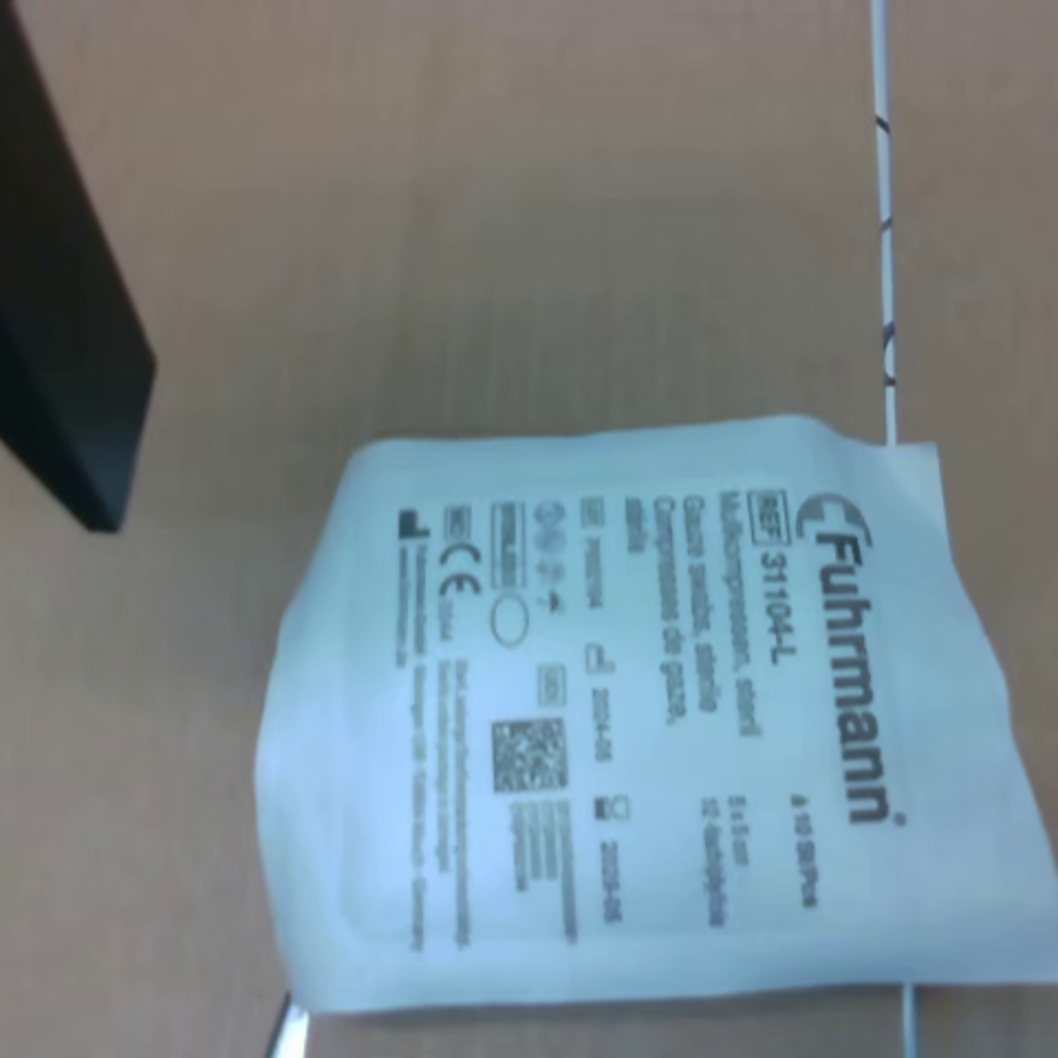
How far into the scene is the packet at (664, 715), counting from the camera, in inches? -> 6.1 in
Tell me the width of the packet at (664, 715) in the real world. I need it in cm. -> 8.8 cm
